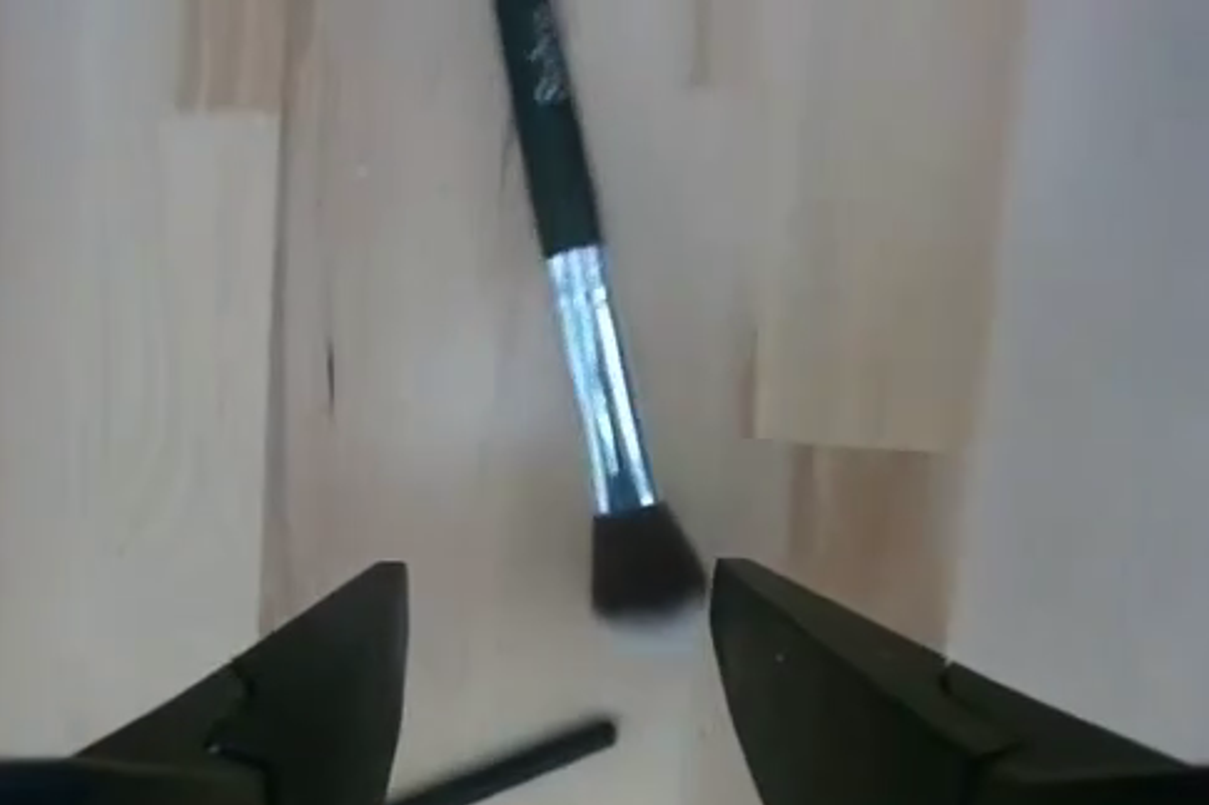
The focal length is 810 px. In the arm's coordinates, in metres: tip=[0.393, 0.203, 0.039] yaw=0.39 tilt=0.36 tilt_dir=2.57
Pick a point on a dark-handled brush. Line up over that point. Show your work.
Dark-handled brush: at (584, 297)
Where the gripper would land: (601, 548)
Error right in the picture: about -0.003 m
Error up in the picture: about 0.046 m
Picture right, in the arm's axes = (cos(yaw), sin(yaw)) = (cos(0.39), sin(0.39)) = (0.925, 0.380)
Picture up, in the arm's axes = (-sin(yaw), cos(yaw)) = (-0.380, 0.925)
Move = error right * picture right + error up * picture up = -0.003 * (0.925, 0.380) + 0.046 * (-0.380, 0.925) = (-0.020, 0.041) m
Goal = tip + move = (0.393, 0.203) + (-0.020, 0.041) = (0.373, 0.244) m
Length of the move = sqrt((-0.020)^2 + 0.041^2) = 0.046 m
Lined up before moving (within 0.02 m)? 0.046 >= 0.02, so no
